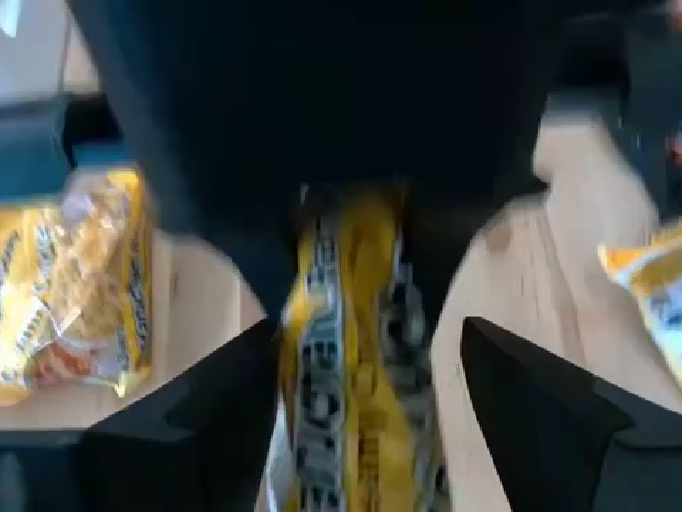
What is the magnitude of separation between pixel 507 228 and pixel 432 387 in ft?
0.637

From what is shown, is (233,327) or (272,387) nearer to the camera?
(272,387)

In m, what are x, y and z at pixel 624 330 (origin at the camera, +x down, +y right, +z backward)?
(0.039, 0.150, -0.242)

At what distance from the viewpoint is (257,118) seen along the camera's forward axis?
0.044m

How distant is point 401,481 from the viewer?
0.276 ft

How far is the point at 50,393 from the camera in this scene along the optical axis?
0.257 m

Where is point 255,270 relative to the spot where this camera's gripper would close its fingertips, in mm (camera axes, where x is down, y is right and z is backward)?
(-16, -31, -6)

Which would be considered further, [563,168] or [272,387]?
[563,168]

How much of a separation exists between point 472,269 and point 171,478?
0.232 m

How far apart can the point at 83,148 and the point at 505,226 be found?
0.227 m

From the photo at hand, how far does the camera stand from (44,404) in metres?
0.255

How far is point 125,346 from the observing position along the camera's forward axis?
0.777 ft

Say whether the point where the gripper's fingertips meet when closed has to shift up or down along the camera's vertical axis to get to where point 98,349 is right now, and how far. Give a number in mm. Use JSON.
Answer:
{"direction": "down", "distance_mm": 27}

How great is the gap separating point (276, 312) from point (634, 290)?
7.45 inches

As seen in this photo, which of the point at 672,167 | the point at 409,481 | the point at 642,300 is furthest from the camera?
the point at 672,167

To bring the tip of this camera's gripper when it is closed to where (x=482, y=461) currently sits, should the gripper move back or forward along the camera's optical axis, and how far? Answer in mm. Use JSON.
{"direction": "forward", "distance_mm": 118}

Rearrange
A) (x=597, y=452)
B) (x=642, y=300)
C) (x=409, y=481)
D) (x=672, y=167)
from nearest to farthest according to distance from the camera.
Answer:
(x=597, y=452)
(x=409, y=481)
(x=642, y=300)
(x=672, y=167)

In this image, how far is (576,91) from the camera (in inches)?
3.98

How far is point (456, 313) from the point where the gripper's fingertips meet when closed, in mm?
154

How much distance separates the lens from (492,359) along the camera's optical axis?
90 millimetres

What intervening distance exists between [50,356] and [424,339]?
207 mm

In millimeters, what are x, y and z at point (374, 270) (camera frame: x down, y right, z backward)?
(3, 7, -103)

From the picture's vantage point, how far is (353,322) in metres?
0.095

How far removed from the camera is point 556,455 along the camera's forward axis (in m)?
0.070

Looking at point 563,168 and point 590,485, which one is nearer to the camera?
point 590,485

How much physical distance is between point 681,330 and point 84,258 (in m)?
0.294

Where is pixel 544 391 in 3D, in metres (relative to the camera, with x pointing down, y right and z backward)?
(0.021, 0.032, -0.073)
